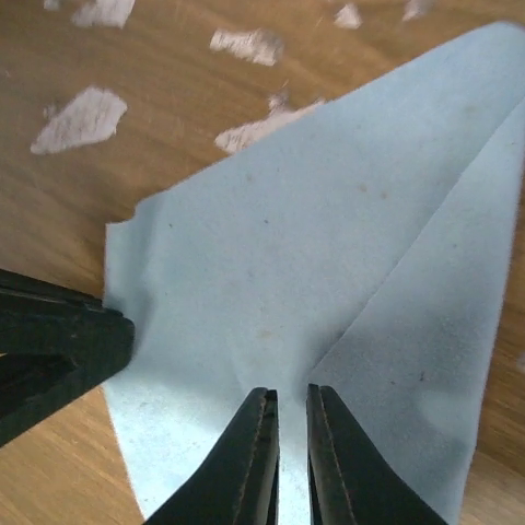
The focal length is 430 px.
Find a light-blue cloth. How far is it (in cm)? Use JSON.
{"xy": [346, 243], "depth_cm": 10.1}
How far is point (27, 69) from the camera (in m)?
0.129
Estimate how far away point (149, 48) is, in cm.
11.5
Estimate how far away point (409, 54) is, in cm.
9.4
